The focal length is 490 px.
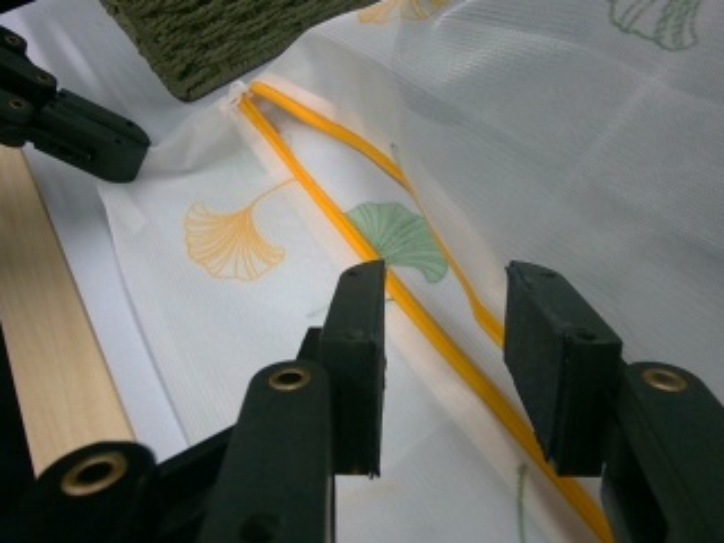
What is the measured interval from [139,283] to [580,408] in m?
0.193

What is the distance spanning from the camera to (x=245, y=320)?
0.626 feet

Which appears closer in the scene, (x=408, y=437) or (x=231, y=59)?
(x=408, y=437)

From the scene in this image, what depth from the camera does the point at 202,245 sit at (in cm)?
21.9

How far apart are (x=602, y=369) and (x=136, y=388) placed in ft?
0.553

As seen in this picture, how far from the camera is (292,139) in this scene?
24.7 cm

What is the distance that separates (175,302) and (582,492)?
0.162m

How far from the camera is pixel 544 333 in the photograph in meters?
0.075

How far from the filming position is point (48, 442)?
18.7 cm

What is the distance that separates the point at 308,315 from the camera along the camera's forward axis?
184 millimetres

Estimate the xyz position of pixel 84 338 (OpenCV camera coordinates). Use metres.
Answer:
(-0.113, 0.027, 0.211)

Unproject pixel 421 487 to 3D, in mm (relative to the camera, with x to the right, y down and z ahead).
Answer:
(17, 62, 141)

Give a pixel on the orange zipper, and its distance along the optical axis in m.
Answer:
(424, 311), 0.173 m

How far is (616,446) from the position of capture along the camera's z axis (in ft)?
0.209

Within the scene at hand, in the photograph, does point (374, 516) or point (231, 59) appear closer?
point (374, 516)

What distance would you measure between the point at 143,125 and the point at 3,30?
72 millimetres

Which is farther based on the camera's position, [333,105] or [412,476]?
[333,105]

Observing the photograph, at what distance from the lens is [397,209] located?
0.204m
